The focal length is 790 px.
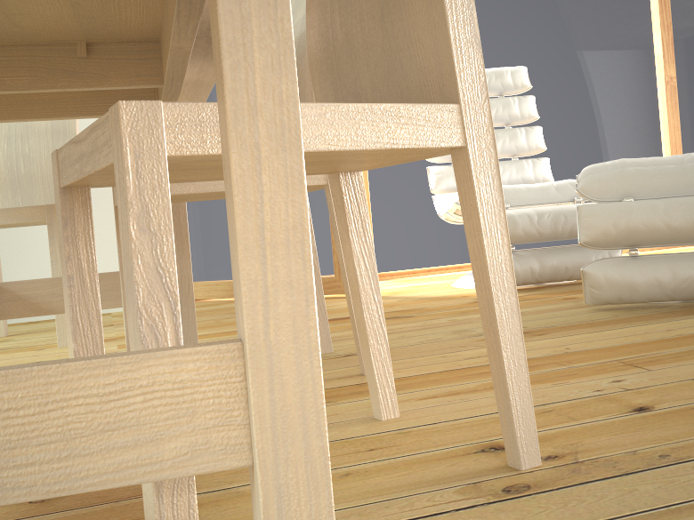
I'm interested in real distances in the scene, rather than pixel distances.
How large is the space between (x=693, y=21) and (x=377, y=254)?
2.32 meters

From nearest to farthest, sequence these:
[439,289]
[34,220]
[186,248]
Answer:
[186,248]
[34,220]
[439,289]

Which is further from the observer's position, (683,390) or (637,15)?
(637,15)

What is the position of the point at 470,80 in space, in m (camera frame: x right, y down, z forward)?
(0.14, -0.21, 0.91)

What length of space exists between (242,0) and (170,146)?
0.20m

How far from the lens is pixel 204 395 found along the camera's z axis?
573 mm

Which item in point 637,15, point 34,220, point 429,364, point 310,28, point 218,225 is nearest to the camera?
point 310,28

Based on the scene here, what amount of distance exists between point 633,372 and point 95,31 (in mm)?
1190

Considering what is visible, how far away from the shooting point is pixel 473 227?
928 millimetres

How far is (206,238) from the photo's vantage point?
3.49 metres

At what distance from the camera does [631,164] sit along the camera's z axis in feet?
7.94

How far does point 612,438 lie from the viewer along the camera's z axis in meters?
1.05

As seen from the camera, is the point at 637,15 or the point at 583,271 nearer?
the point at 583,271

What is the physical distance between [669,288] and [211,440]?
1840 mm

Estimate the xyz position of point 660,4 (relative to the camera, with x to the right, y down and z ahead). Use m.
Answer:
(1.76, -1.43, 4.38)

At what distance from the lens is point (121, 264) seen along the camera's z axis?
1.76m

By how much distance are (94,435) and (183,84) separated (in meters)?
1.71

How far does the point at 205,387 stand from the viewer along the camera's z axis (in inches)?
22.6

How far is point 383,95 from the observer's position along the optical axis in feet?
3.40

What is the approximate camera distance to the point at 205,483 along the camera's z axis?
100 centimetres

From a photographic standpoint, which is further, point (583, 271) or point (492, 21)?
point (492, 21)

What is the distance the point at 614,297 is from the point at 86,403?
6.17 ft

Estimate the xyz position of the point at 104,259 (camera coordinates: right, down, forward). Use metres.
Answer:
(-1.05, 0.00, 3.39)
